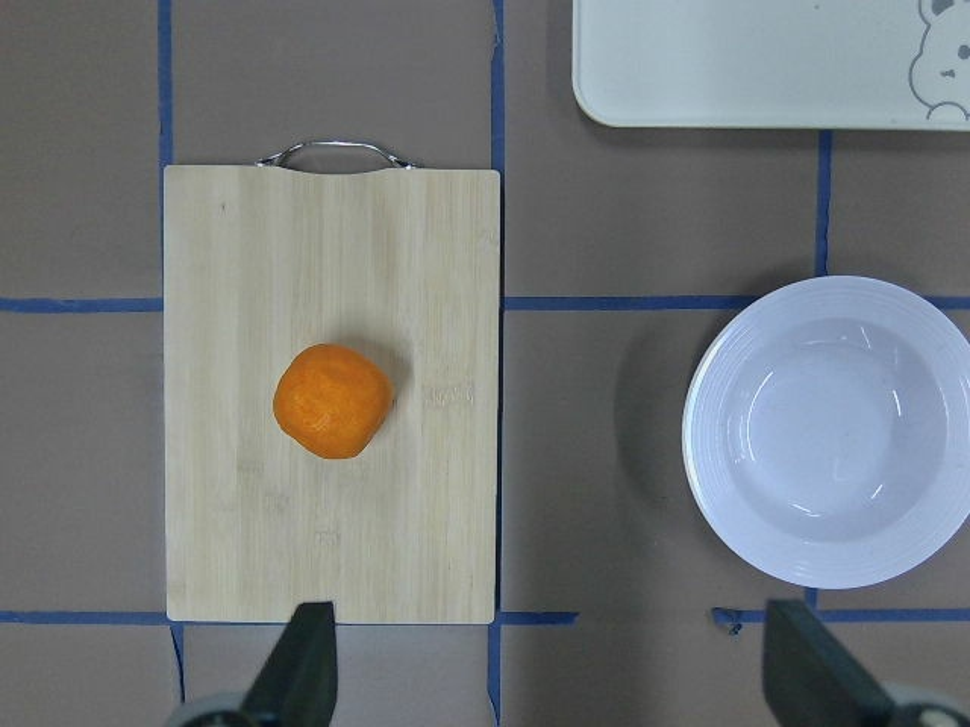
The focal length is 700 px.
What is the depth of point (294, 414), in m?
0.443
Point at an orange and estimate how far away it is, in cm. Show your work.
Position in the image: (335, 397)
Opposite edges: (300, 444), (362, 356)
Span in the image = √((362 - 300)² + (444 - 356)²) = 108 px
Actual span ≈ 6.9 cm
Depth = focal length · actual span / span in the image = 700 · 6.9 / 108 = 44.7 cm
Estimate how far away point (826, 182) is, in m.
0.517
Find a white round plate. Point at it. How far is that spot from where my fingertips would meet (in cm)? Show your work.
Where the fingertips would meet: pixel (543, 618), depth ≈ 16.0 cm
White round plate: pixel (826, 412), depth ≈ 52.7 cm
Ahead = object depth - fingertip depth = 52.7 - 16.0 = 36.7 cm
Right of the fingertips ≈ 24.1 cm
Down from the fingertips ≈ -2.3 cm
Distance = √(ahead² + right² + down²) = √(36.7² + 24.1² + (-2.3)²) = 44.0 cm
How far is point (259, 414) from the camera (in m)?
0.509
